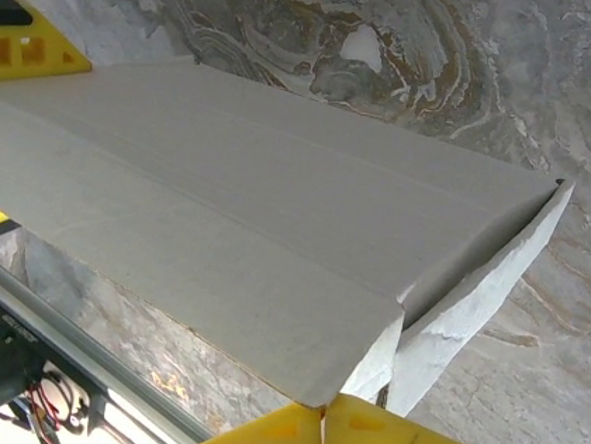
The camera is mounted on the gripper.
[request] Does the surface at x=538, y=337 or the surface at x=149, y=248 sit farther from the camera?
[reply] The surface at x=538, y=337.
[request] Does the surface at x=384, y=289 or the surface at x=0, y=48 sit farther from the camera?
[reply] The surface at x=0, y=48.
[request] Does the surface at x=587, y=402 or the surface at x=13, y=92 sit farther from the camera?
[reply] The surface at x=587, y=402.
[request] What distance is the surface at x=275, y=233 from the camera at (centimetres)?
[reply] Around 12.5 cm.
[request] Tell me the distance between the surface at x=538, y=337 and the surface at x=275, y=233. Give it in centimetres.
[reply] Around 17.2 cm.
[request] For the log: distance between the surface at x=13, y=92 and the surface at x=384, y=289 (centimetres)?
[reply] Around 15.0 cm.
